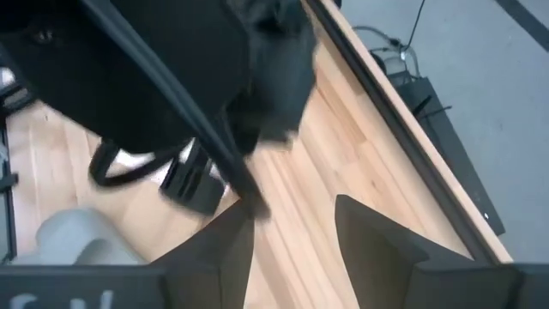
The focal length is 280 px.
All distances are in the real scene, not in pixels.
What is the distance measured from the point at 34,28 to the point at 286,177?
0.400 m

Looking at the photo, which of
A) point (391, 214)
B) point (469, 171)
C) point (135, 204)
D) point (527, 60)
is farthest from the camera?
point (527, 60)

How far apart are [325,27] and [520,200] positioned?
1.145 metres

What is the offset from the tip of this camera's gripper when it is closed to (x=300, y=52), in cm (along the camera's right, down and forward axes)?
(0.5, -7.5, 4.2)

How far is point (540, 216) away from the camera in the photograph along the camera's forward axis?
1.072m

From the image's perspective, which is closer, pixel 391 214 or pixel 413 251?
pixel 413 251

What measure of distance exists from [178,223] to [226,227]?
1.277 feet

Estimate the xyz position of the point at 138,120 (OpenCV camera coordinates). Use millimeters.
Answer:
(-46, -12, 94)

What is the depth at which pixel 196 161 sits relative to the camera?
19.7cm

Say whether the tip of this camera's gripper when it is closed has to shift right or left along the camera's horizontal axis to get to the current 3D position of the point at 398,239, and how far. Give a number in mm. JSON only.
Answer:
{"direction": "right", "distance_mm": 21}

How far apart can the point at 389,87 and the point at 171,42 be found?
0.430 m

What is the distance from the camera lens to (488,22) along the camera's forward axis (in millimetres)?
1323

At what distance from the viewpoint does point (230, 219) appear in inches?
3.22

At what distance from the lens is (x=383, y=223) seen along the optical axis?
0.080 m

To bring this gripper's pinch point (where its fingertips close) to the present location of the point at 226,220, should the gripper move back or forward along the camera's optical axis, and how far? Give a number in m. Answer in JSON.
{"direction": "back", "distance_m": 0.028}

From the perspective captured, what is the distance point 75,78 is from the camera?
0.268 feet

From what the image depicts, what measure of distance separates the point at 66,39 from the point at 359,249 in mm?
104

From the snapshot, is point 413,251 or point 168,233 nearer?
point 413,251

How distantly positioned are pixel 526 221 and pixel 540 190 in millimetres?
140

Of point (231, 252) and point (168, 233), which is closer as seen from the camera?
point (231, 252)

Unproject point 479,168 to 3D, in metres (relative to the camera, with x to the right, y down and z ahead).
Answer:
(0.874, 0.053, 1.164)

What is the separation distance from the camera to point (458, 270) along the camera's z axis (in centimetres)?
4.8

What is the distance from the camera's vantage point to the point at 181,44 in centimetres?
9.0

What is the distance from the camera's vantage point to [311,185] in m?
0.445

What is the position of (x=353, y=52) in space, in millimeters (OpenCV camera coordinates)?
(140, -179, 478)

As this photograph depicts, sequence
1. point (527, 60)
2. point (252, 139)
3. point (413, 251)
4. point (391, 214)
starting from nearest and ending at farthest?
point (413, 251) < point (252, 139) < point (391, 214) < point (527, 60)

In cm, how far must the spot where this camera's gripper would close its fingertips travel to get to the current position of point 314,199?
33.7
